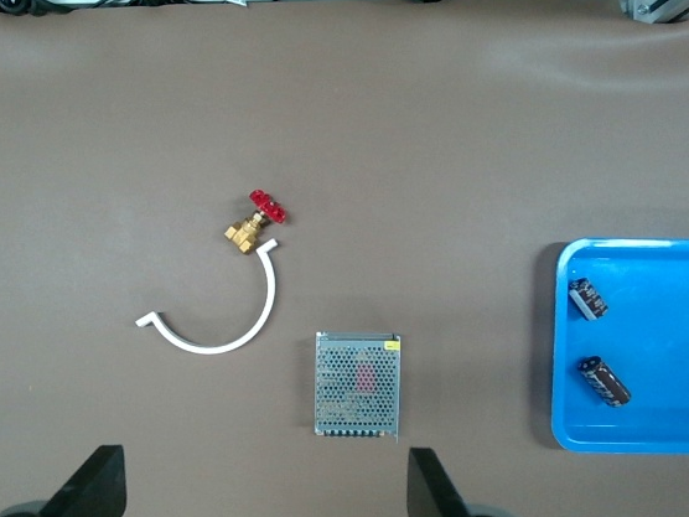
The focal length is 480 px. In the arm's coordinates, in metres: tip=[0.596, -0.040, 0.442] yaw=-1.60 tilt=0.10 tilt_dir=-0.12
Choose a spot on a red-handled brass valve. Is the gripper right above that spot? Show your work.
Red-handled brass valve: at (244, 233)
Where the gripper would land: (286, 344)
Offset right in the picture ≈ -0.047 m
Offset up in the picture ≈ 0.138 m
Picture right, in the arm's axes = (cos(yaw), sin(yaw)) = (cos(-1.60), sin(-1.60)) = (-0.029, -1.000)
Picture up, in the arm's axes = (-sin(yaw), cos(yaw)) = (1.000, -0.029)
Move = offset right × picture right + offset up × picture up = -0.047 × (-0.029, -1.000) + 0.138 × (1.000, -0.029) = (0.139, 0.043) m
Target = tip + move = (0.596, -0.040) + (0.139, 0.043) = (0.735, 0.003) m
Length of the move = √(0.139² + 0.043²) = 0.145 m
Lined up (within 0.02 m)? 0.145 ≥ 0.02, so no
